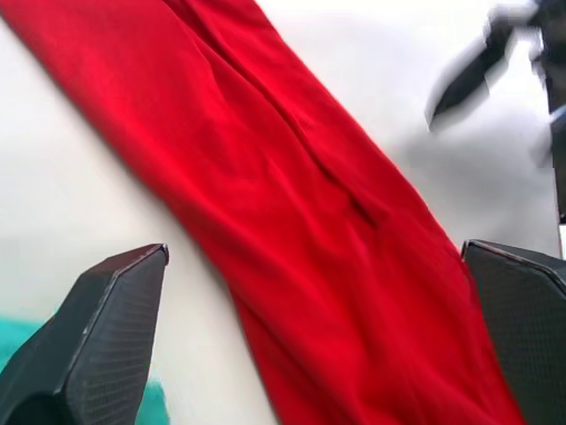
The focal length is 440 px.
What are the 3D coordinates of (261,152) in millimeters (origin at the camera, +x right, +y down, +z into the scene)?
(-12, -34, 253)

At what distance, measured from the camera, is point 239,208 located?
22.5cm

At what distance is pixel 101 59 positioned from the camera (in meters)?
0.252

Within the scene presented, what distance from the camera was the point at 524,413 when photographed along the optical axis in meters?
0.077

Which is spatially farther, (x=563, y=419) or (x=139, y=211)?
(x=139, y=211)

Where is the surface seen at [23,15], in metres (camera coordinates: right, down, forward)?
(-0.156, -0.119, 0.257)

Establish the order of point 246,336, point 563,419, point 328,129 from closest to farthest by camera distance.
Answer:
1. point 563,419
2. point 246,336
3. point 328,129

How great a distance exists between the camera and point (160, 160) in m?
0.226

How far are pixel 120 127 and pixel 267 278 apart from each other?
0.113m

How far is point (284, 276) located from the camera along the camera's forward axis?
0.679ft

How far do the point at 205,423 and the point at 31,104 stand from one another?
0.614 feet

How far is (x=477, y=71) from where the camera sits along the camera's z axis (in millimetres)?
282

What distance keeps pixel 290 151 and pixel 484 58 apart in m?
0.137

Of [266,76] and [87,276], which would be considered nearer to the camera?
[87,276]

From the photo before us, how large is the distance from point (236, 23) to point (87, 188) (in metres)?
0.167

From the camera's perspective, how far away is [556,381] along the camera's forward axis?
0.069 m

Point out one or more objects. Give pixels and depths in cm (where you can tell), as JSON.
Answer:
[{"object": "t-shirt", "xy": [290, 209], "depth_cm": 23.4}, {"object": "table", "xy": [12, 198]}]

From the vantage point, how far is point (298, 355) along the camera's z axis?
0.190 metres
